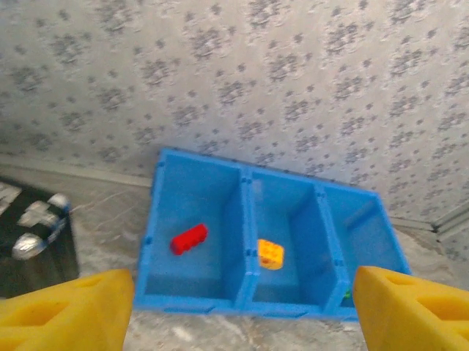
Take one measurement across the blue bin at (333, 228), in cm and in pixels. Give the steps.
Physical size: about 25.0 cm
Edge pixels: (265, 316), (290, 174)
Apparent size = sqrt((290 - 265)^2 + (316 - 174)^2) = 144 px
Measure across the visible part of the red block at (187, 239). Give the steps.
Physical size: about 7.0 cm
Edge pixels: (171, 249), (207, 229)
Apparent size = sqrt((207 - 171)^2 + (249 - 229)^2) = 41 px
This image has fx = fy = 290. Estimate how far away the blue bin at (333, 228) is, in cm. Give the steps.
Distance = focal length * physical size / apparent size = 290 * 25.0 / 144 = 50.3 cm
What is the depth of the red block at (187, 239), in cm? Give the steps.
Distance = focal length * physical size / apparent size = 290 * 7.0 / 41 = 49.5 cm
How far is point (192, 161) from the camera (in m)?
0.496
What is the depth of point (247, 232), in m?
0.441
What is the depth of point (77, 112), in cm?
46.0
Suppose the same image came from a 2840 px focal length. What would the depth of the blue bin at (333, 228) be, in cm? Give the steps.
Distance = focal length * physical size / apparent size = 2840 * 25.0 / 144 = 493.1 cm
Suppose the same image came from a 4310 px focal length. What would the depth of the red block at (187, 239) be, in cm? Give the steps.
Distance = focal length * physical size / apparent size = 4310 * 7.0 / 41 = 735.9 cm
